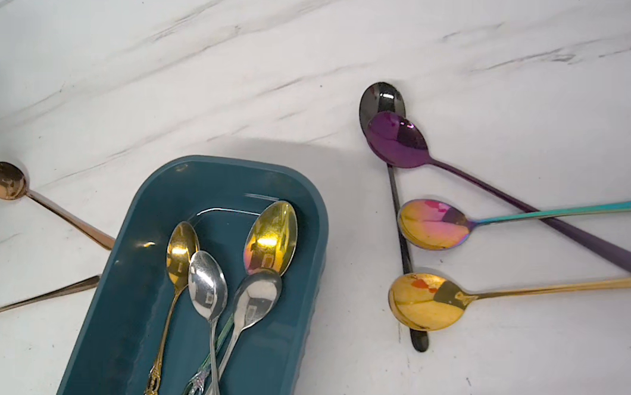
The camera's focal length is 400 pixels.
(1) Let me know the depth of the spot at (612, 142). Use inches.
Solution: 12.9 in, roughly.
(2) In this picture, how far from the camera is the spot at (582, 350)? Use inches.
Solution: Roughly 10.8 in from the viewpoint.
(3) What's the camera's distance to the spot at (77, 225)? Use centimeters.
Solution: Maybe 39.5 cm.
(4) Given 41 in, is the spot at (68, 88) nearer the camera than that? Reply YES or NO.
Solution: YES
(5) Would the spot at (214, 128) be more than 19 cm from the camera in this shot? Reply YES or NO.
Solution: YES
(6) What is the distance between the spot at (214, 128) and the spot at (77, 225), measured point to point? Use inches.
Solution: Just about 6.9 in.
